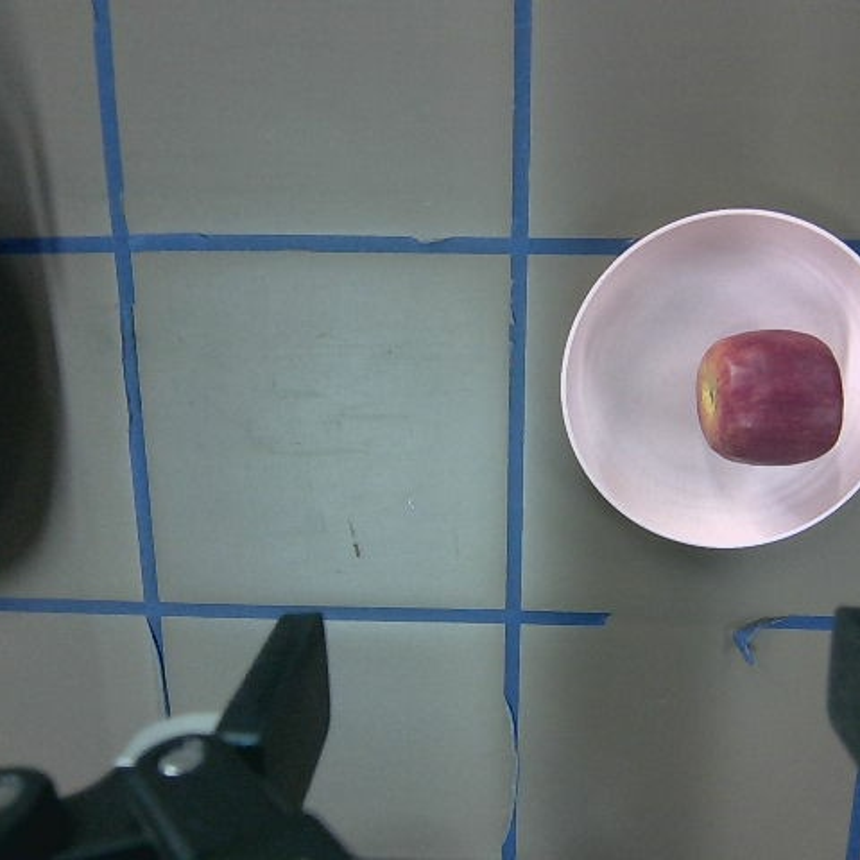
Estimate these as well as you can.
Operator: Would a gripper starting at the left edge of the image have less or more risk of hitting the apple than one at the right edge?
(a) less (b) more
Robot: (a)
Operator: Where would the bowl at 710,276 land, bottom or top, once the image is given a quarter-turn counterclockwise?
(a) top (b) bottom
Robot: (a)
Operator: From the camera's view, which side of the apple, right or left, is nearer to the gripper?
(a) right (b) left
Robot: (b)
